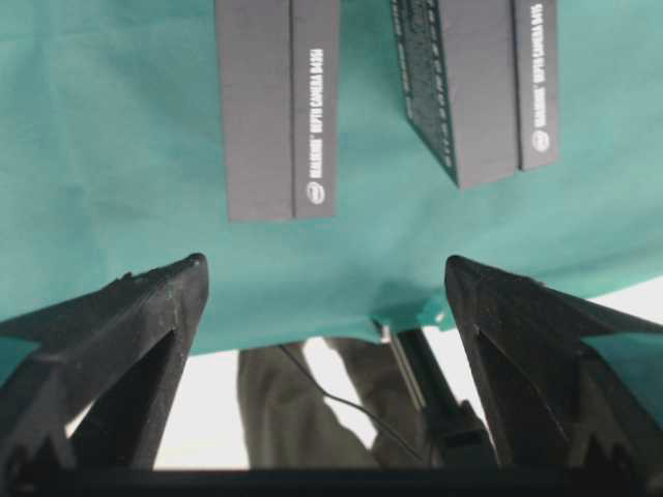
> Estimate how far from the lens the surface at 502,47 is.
The depth is 12.5 inches.
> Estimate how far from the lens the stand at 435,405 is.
The depth is 15.6 inches.
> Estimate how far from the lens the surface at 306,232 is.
The depth is 17.1 inches.
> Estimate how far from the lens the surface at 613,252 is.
The depth is 19.8 inches.
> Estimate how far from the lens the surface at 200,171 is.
The depth is 15.7 inches.
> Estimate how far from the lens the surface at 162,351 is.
The depth is 5.6 inches.
